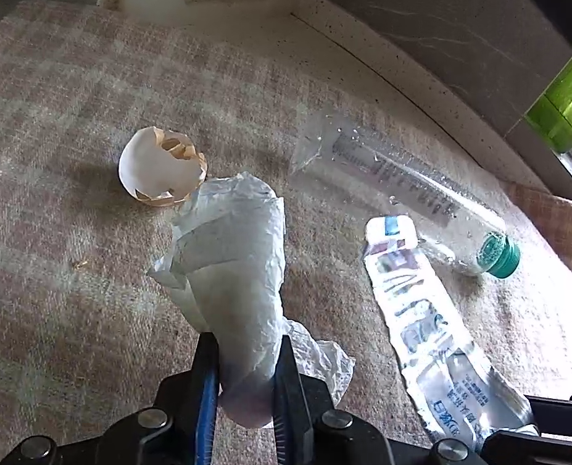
Tell me the distance from the viewpoint to point x=468, y=132.
[A] 41.6 centimeters [B] 86.2 centimeters

A

Give the depth of point x=306, y=100 relative to the camera.
[A] 30.4 centimeters [B] 21.3 centimeters [C] 43.3 centimeters [D] 61.7 centimeters

A

Please tell me the depth of point x=553, y=361 as seen from the camera.
[A] 18.7 centimeters [B] 9.4 centimeters [C] 13.3 centimeters [D] 26.4 centimeters

D

Relative to point x=482, y=429, how far back does point x=407, y=104 sit?
[A] 7.8 centimeters [B] 14.9 centimeters [C] 28.5 centimeters

C

So how far is point x=482, y=429 from point x=468, y=132?
[A] 22.2 centimeters [B] 36.6 centimeters

B

What's the range from the camera to point x=192, y=443?
[A] 2.3 centimeters [B] 3.9 centimeters [C] 6.6 centimeters [D] 1.4 centimeters

C

